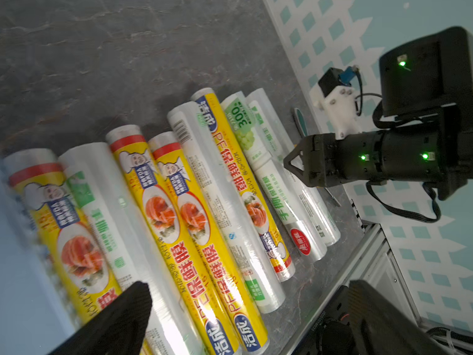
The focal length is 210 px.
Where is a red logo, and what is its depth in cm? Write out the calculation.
Location: (300, 239)
Endpoints: (293, 228), (309, 253)
Size in the image = √((309 − 293)² + (253 − 228)²) = 30 px
Physical size ≈ 5.1 cm
Depth = focal length × physical size / size in the image = 210 × 5.1 / 30 = 35.7 cm
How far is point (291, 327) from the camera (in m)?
0.35
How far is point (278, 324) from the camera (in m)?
0.34
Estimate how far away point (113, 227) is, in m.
0.22
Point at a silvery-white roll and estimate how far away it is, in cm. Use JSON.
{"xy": [95, 179], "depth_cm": 21.7}
